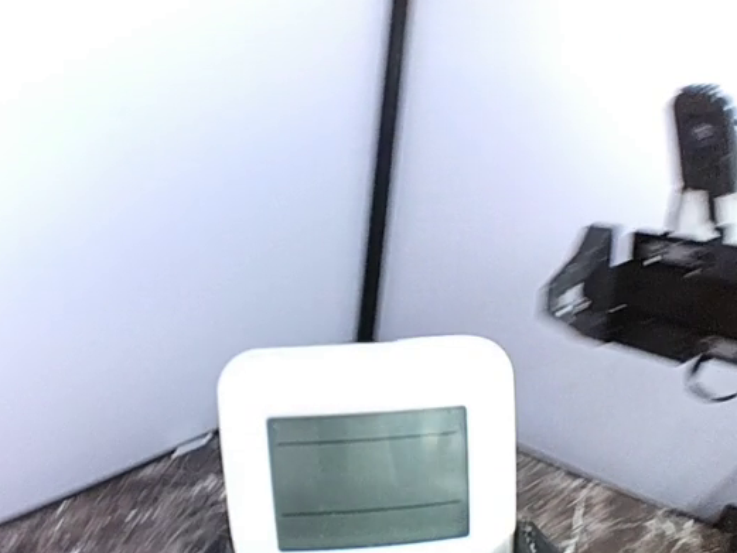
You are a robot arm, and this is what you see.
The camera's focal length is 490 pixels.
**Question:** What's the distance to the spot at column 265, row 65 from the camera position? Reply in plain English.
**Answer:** From where the picture was taken, the spot at column 265, row 65 is about 61.2 cm away.

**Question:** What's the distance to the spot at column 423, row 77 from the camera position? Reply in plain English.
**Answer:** From where the picture was taken, the spot at column 423, row 77 is about 78.9 cm away.

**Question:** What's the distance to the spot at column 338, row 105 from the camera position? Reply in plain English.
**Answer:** From where the picture was taken, the spot at column 338, row 105 is about 74.0 cm away.

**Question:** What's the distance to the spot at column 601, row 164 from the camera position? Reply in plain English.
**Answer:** From where the picture was taken, the spot at column 601, row 164 is about 62.9 cm away.

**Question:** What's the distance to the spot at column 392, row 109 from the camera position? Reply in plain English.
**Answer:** From where the picture was taken, the spot at column 392, row 109 is about 82.6 cm away.

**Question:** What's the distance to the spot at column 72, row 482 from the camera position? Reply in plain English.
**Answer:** From where the picture was taken, the spot at column 72, row 482 is about 51.5 cm away.

